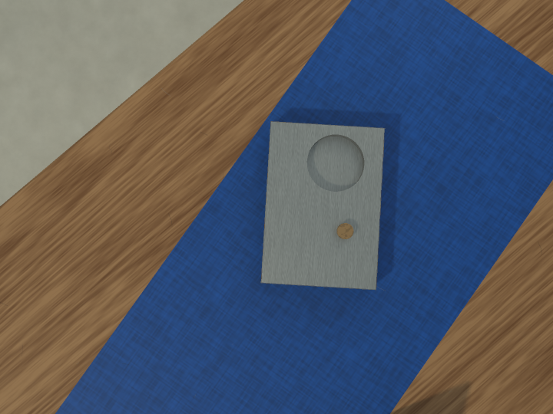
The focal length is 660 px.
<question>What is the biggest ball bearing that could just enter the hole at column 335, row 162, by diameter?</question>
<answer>About 1.7 inches</answer>
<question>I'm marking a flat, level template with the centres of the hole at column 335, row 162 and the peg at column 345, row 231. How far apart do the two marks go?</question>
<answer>About 2.0 inches</answer>
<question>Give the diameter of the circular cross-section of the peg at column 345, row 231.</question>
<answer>About 0.5 inches</answer>
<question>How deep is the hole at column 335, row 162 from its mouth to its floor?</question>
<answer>About 0.4 inches</answer>
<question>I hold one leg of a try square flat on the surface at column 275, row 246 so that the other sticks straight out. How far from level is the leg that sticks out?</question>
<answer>About 90°</answer>
